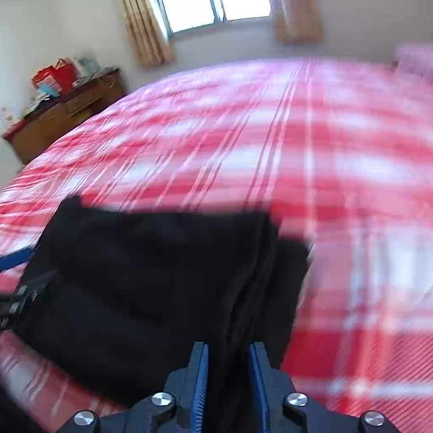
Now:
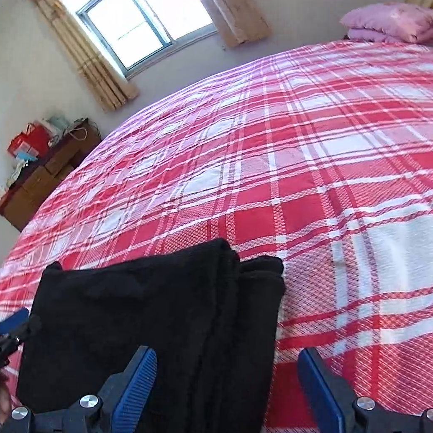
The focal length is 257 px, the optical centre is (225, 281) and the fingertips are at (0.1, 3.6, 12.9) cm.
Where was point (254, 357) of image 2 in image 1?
[277, 320]
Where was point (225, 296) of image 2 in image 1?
[263, 263]
